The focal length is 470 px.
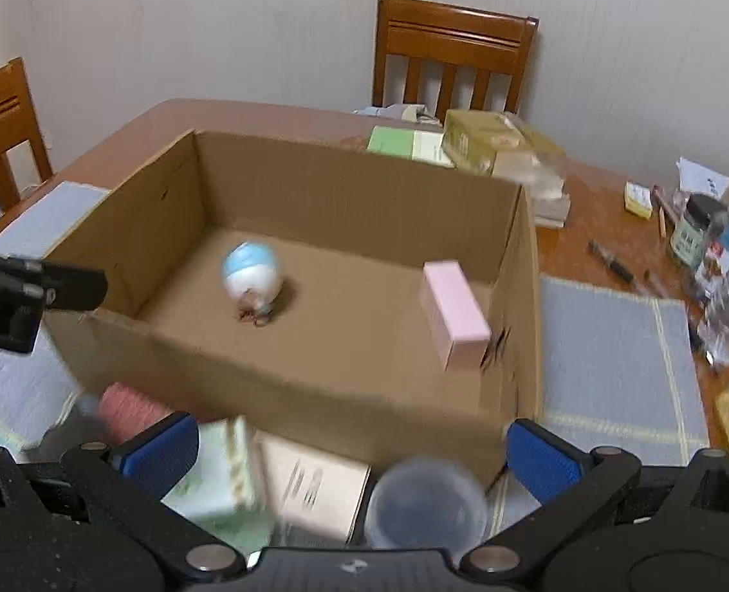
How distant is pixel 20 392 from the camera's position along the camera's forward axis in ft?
0.969

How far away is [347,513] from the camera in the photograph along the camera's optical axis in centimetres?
22.7

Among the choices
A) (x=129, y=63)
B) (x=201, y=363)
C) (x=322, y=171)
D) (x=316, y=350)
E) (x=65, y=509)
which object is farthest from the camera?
(x=129, y=63)

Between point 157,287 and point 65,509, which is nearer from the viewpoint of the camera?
point 65,509

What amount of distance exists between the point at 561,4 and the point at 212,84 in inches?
39.28

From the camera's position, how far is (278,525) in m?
0.224

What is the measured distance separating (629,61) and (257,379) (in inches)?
47.37

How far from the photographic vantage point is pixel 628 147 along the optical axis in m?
1.098

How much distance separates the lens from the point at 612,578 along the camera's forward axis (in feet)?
0.155

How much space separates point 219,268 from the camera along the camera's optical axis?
412 mm

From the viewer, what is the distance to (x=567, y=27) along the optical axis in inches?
37.66

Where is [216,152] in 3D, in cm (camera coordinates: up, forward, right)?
(12.6, 39.5, -12.9)

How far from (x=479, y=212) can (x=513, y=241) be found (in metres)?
0.038

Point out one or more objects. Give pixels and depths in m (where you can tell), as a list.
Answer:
- pale green packet [223,479]: 0.207 m
- clear round plastic cup [426,501]

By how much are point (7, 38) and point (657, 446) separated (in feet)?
7.226

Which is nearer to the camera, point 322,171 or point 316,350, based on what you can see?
point 316,350

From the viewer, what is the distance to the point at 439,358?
13.90 inches

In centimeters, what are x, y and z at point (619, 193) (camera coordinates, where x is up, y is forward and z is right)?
(14.5, 59.2, 35.7)
